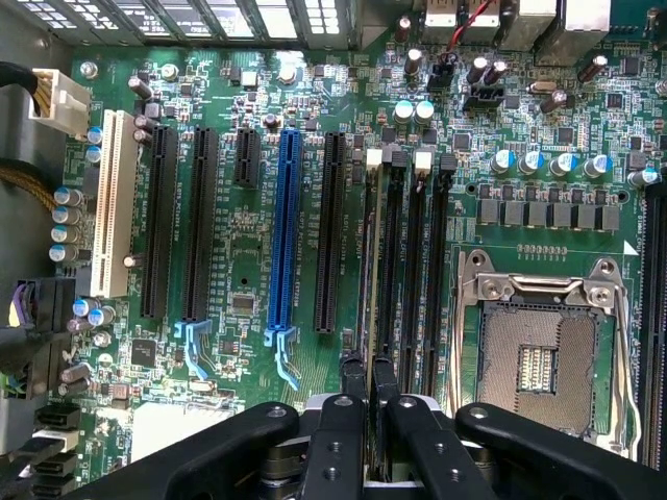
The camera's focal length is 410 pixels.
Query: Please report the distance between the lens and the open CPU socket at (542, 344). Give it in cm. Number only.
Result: 18.0
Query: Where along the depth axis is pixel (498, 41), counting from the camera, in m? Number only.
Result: 0.183
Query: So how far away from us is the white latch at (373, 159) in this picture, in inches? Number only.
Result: 6.7
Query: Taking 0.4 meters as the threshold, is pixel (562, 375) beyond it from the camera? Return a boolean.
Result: false
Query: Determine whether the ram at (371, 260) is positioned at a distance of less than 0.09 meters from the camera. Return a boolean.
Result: false
